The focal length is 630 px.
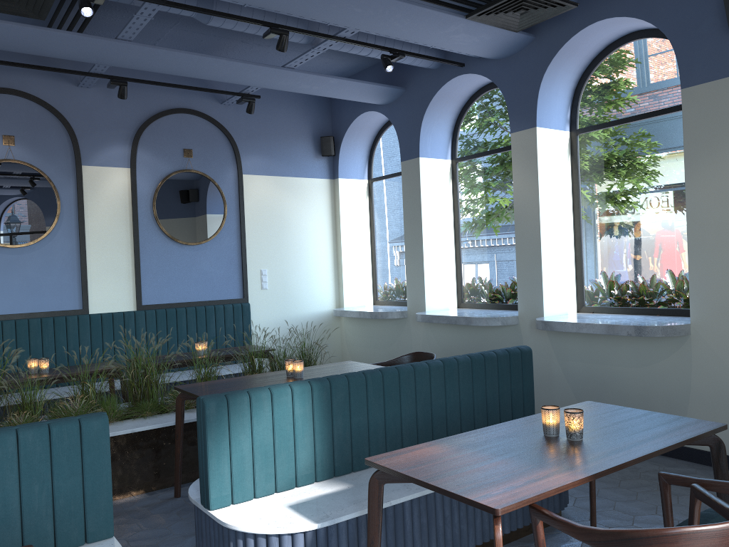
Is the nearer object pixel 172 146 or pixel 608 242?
pixel 608 242

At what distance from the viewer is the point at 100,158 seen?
21.7 ft

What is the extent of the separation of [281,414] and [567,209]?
12.5 feet

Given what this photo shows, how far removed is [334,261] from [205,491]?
5.56 meters

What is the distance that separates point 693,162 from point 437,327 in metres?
3.07

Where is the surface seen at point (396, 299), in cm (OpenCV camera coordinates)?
(41, 33, 811)

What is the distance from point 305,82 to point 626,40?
301 cm

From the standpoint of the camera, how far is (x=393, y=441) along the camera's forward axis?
11.1 feet

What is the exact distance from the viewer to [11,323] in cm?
603

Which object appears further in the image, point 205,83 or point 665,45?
point 205,83

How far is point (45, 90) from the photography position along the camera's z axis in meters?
6.31

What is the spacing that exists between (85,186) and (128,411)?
299cm

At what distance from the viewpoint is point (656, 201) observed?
523cm

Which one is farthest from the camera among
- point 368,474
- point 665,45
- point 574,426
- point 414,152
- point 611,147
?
point 414,152

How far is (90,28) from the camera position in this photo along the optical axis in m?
6.03

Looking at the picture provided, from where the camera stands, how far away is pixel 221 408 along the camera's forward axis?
283 cm

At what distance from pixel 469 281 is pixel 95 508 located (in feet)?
16.7

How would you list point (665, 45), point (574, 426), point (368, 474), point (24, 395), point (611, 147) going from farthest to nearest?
point (611, 147) → point (665, 45) → point (24, 395) → point (368, 474) → point (574, 426)

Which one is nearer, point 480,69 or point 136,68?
point 136,68

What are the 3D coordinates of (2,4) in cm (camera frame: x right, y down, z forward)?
(-253, -188, 441)

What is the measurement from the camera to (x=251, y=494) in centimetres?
291

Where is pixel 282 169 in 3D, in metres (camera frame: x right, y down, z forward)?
(-1.02, -1.29, 7.84)

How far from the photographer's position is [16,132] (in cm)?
616
